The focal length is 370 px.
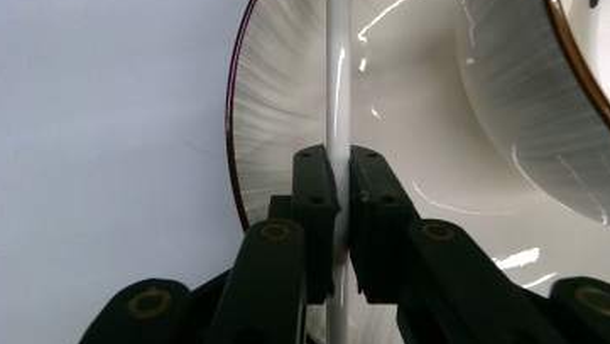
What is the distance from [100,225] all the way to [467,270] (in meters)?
0.111

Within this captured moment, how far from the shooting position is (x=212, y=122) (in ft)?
0.416

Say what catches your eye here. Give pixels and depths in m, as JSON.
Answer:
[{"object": "thin white stick", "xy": [338, 76], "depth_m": 0.097}, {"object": "saucer", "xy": [291, 102], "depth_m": 0.116}]

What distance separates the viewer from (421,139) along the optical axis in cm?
12.5

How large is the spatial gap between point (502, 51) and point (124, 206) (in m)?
0.116

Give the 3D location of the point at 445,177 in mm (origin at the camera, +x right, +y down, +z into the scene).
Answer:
(48, 2, 125)

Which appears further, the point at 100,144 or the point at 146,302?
the point at 100,144

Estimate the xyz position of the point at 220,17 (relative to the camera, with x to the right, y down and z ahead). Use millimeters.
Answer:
(-30, -55, 131)

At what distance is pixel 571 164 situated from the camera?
0.073 m

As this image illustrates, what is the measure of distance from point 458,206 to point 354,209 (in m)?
0.054

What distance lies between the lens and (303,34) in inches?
4.54

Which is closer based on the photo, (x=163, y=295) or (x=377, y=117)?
(x=163, y=295)

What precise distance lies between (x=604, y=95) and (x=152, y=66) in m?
0.124

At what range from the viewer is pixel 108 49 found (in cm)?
12.6

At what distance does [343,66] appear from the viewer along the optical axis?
0.316 feet

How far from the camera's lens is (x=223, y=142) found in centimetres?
12.6

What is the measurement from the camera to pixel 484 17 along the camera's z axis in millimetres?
79

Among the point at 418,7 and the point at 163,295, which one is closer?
the point at 163,295
